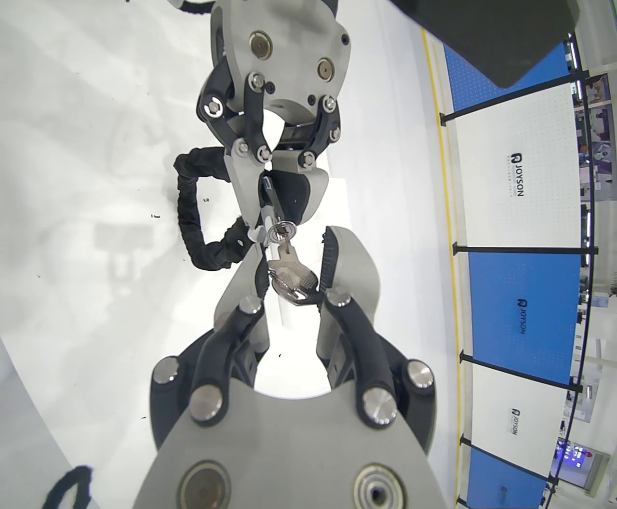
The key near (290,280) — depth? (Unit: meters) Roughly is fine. Approximately 0.11 metres
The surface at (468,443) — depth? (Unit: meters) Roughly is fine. Approximately 3.13 metres
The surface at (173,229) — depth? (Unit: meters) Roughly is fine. Approximately 0.36 metres
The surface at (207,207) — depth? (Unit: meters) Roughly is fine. Approximately 0.39 metres
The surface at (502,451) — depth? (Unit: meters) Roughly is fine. Approximately 2.73 metres
